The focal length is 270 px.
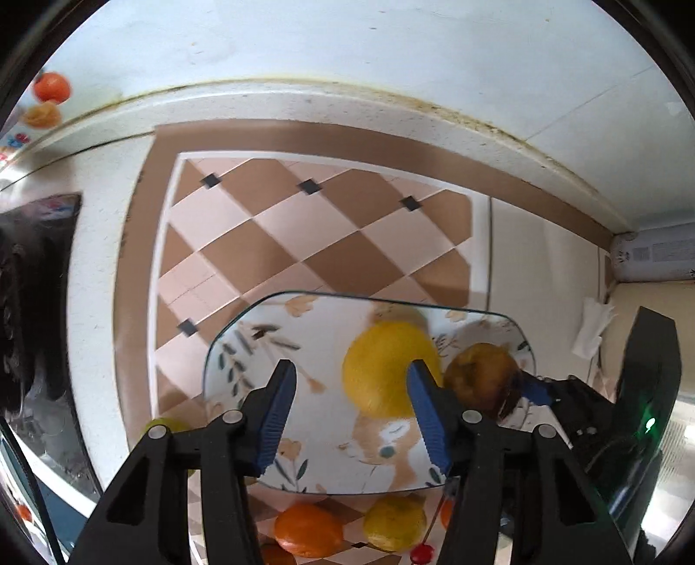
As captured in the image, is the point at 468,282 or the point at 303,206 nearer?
the point at 303,206

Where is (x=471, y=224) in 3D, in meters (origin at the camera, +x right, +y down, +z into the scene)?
(0.109, -0.064, 0.216)

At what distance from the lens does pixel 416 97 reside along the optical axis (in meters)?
0.16

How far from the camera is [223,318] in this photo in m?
0.19

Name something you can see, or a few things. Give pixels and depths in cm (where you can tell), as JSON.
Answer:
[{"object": "red cherry", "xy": [421, 552]}, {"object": "yellow lemon", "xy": [382, 370], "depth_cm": 15.1}, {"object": "floral plate", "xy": [243, 348], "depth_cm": 17.2}, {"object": "yellow fruit", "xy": [395, 524]}, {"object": "brown-red apple", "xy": [482, 378], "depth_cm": 15.2}]

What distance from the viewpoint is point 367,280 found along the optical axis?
0.662 feet

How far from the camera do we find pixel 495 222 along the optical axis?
0.22 m

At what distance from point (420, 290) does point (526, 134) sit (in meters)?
0.18

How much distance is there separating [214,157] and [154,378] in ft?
0.64

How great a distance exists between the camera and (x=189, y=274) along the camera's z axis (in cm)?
18.1

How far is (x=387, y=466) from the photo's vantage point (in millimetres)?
191

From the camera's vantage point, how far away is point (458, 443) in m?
0.07

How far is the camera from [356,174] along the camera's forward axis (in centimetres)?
20.0

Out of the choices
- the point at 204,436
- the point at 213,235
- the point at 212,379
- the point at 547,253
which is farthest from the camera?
the point at 547,253

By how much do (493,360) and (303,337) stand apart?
13.2 cm

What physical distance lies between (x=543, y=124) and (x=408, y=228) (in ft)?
0.52

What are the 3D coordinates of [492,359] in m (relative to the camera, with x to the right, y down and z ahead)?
(0.095, 0.043, 0.155)
